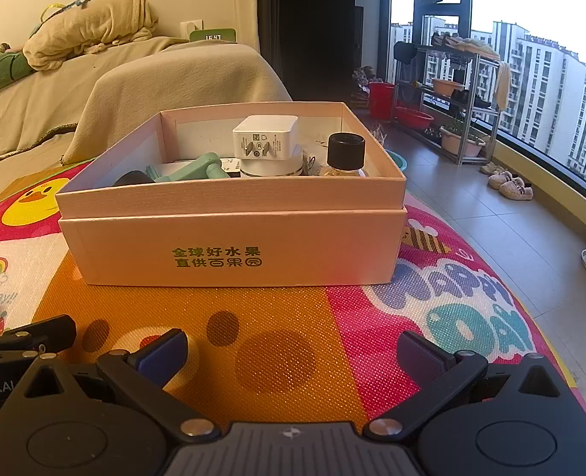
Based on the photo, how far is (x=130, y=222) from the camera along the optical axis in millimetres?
156

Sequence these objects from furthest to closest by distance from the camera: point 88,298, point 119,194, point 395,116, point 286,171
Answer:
point 395,116, point 286,171, point 88,298, point 119,194

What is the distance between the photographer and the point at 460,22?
1.90 meters

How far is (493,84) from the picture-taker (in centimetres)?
170.5

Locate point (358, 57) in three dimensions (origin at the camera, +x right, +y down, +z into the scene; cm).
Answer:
(74.6, -209.4, 323.0)

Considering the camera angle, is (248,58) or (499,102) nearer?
(248,58)

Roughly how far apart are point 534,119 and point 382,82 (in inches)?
56.74

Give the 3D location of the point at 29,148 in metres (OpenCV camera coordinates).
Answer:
(-0.911, -0.332, 0.801)

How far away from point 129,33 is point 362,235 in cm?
108.6

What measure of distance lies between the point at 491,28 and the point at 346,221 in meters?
2.73

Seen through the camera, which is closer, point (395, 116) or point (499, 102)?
point (499, 102)

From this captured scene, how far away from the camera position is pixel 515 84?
68.29 inches

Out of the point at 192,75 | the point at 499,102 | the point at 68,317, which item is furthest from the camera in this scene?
the point at 499,102

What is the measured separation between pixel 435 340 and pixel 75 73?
3.905 ft

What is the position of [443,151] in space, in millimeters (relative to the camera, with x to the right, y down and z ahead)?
(1055, -619, 2023)

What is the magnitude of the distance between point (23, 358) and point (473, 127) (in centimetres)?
257.0

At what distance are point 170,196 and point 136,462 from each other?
130 millimetres

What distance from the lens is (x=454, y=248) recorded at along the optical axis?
0.24 m

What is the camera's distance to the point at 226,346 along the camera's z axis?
15.2 centimetres

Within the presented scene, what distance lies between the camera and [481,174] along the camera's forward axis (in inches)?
71.13

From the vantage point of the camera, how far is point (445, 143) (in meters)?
2.01

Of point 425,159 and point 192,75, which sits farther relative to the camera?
point 425,159

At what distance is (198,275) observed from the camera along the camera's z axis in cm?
17.8
